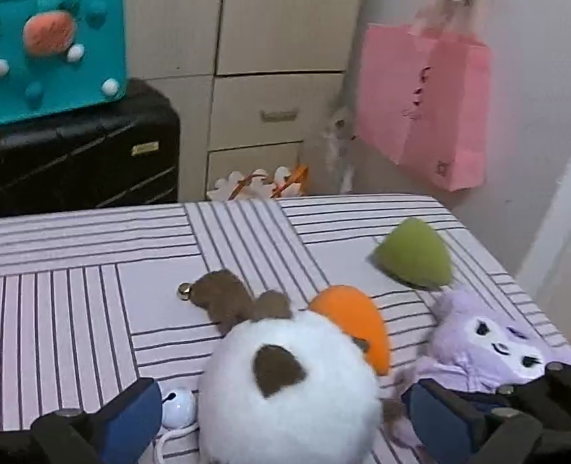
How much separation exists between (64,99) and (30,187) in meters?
0.146

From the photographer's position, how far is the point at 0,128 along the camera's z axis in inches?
26.72

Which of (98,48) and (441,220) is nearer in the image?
(441,220)

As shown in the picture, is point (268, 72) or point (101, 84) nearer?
point (101, 84)

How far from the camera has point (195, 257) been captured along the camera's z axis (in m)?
0.307

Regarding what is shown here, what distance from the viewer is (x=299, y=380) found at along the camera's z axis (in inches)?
6.43

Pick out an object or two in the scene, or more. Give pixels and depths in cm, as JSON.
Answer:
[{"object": "teal bag", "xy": [35, 50], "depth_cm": 62.0}, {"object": "pink paper bag", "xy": [425, 111], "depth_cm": 85.2}, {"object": "striped table", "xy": [62, 312], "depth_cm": 25.0}, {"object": "small brown plush", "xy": [223, 292], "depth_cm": 26.2}]

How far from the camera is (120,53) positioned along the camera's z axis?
71.7 cm

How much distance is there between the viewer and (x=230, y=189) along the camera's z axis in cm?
118.8

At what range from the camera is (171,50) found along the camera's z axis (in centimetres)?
93.8

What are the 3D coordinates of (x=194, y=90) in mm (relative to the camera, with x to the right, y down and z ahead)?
(-190, -299, 1018)

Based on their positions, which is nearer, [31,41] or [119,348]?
[119,348]

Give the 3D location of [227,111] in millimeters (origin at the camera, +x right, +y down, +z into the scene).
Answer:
(-127, -268, 1090)

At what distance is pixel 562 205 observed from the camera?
71.9cm

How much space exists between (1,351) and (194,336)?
0.339 ft

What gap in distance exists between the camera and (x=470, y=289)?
324 mm

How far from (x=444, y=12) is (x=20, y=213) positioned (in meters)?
0.809

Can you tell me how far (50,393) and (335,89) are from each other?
3.606 feet
